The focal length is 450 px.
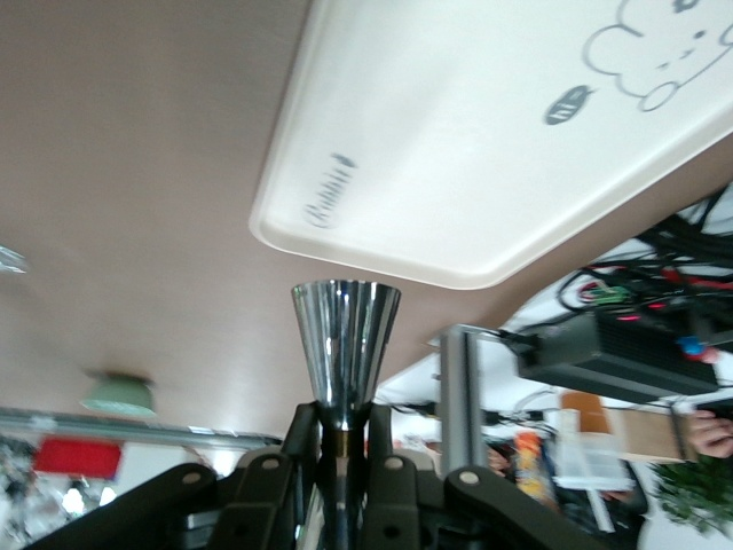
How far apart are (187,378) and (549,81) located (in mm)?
834

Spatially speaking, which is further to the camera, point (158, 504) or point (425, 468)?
point (425, 468)

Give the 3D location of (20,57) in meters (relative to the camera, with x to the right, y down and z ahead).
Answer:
(-0.182, -0.115, 0.230)

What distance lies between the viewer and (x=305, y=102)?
9.53 inches

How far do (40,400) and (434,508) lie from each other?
1.43 m

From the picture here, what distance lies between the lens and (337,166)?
0.29 m

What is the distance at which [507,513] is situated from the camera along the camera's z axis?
0.10 m

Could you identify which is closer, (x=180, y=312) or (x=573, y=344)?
(x=573, y=344)

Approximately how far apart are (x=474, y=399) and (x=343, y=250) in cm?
24.2

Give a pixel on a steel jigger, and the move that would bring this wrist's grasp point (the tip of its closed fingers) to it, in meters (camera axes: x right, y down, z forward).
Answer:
[346,344], offset (0.002, -0.040, -0.012)

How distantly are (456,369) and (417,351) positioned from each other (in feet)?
0.41

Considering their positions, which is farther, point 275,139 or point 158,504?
point 275,139

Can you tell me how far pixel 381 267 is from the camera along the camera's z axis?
398mm

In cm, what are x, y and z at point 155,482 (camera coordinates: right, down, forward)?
(-5.3, 5.0, 10.9)

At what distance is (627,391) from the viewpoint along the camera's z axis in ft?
1.91

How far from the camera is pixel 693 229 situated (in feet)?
1.06

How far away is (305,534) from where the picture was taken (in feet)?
0.46

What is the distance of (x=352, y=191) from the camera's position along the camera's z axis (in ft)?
1.03
